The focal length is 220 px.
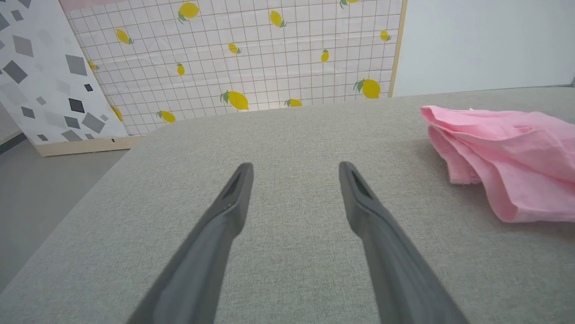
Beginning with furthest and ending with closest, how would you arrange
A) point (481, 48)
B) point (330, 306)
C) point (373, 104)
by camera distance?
point (481, 48), point (373, 104), point (330, 306)

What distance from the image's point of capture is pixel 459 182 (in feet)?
0.760

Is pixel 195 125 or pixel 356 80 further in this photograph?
pixel 356 80

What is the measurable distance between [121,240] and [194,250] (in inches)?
9.47

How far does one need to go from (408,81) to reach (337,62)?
0.476 metres

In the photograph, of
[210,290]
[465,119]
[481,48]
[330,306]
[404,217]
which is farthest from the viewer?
[481,48]

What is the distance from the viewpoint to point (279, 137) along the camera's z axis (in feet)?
1.182

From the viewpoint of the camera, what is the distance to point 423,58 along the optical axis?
1059mm

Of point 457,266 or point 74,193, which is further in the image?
point 74,193

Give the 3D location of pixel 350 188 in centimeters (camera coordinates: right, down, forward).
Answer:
(2.7, 1.5, 9.2)

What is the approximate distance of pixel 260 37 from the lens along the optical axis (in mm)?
842

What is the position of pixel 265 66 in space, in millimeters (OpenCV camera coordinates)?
(-84, -357, 904)

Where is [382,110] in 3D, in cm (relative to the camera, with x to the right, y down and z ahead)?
(18.2, -7.9, 41.3)

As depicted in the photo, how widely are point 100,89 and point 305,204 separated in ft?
3.724

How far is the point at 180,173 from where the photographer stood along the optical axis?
31.3 cm

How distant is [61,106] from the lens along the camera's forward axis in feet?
3.207

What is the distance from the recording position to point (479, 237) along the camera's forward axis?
0.193 m

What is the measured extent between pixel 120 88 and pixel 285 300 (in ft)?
3.691

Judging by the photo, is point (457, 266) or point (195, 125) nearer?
point (457, 266)

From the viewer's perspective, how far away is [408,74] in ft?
3.619

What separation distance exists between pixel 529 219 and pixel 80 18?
4.218ft

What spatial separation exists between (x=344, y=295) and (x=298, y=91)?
882 millimetres

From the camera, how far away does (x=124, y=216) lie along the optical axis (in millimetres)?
261
